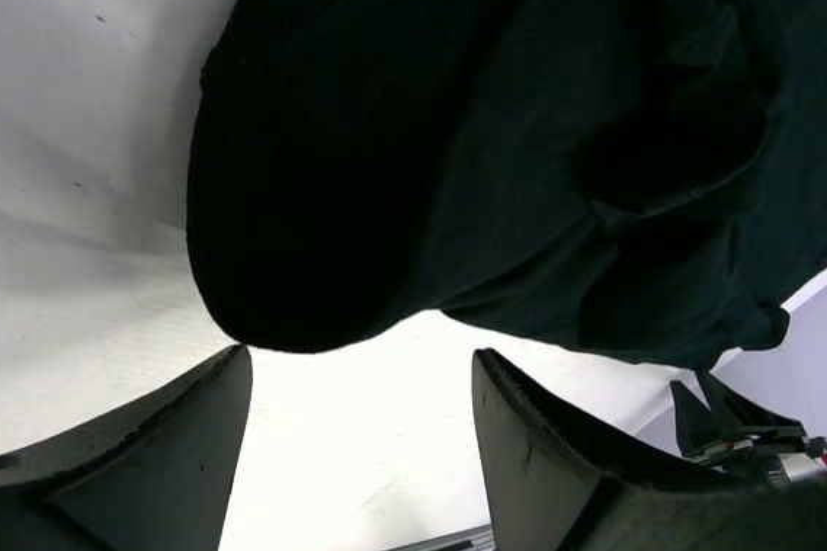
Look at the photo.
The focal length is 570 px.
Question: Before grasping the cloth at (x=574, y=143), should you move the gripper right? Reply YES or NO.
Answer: YES

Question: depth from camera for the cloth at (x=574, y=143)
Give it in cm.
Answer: 17.4 cm

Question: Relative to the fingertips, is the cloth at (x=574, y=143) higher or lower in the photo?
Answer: higher

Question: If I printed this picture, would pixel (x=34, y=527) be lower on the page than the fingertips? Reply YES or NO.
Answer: YES

